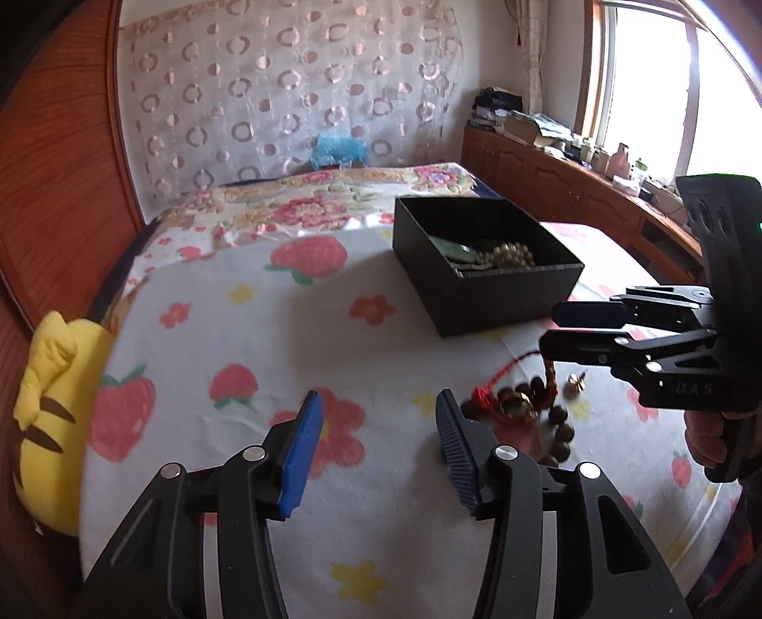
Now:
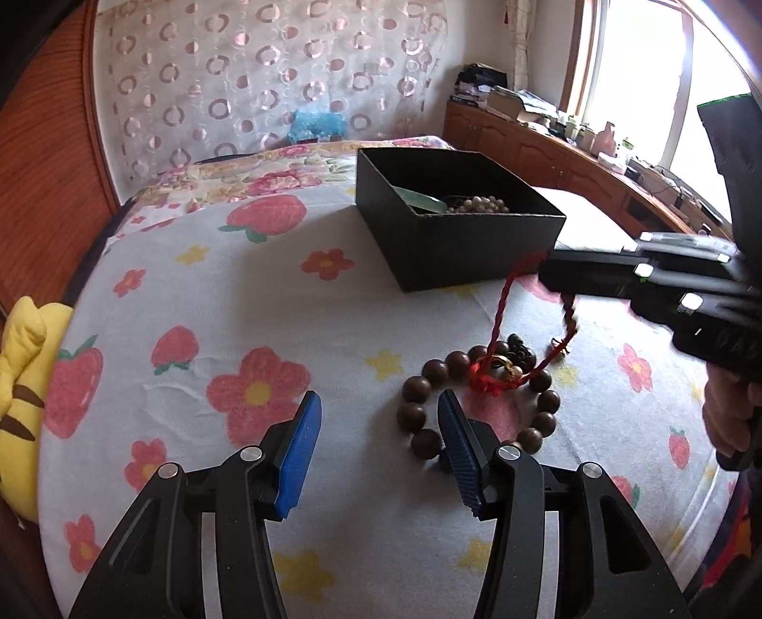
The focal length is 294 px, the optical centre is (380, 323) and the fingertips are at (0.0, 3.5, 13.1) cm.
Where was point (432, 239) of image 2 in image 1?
[469, 296]
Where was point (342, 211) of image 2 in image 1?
[380, 256]
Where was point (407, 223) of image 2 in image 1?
[447, 278]
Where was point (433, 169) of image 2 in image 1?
[464, 215]
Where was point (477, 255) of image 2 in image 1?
[507, 305]
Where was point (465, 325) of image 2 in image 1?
[495, 368]
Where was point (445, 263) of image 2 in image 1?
[478, 313]
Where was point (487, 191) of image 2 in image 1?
[513, 237]
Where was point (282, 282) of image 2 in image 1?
[332, 326]
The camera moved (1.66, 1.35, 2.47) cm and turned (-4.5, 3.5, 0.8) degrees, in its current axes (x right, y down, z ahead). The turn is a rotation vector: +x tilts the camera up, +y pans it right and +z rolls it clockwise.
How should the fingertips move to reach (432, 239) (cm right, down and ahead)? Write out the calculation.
Match in image 1: (469, 296)
Lens distortion: small
Without the rotation = (469, 296) rotated by (4.5, -3.5, -0.8) degrees = (450, 272)
Shift in y = 272 - 239 = 33 px
Pixels from centre = 272 - 323 = -51 px
Depth = (focal length · move down - pixels from centre · move ahead) / shift = (294 · 1.35 - (-51) · 2.47) / 33 = (396.9 - (-125.97)) / 33 = 522.87 / 33 = 15.8 cm
Right of the camera ≈ 2.9 cm
Down from the camera ≈ -4.7 cm
From the fingertips = (right, down, depth) - fingertips = (2.9, -4.7, 15.8) - (0.0, 3.5, 13.1) = (2.9, -8.2, 2.7) cm
Would closing now pinch that exact spot? no
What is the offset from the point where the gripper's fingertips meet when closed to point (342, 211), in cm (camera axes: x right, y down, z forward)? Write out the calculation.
Match in image 1: (380, 256)
Lens distortion: too large to triangulate
Depth by eye ≈ 25.0 cm
Right of the camera ≈ -3.5 cm
Down from the camera ≈ -10.1 cm
From the fingertips = (right, down, depth) - fingertips = (-3.5, -10.1, 25.0) - (0.0, 3.5, 13.1) = (-3.5, -13.6, 11.9) cm
Would closing now pinch that exact spot? no
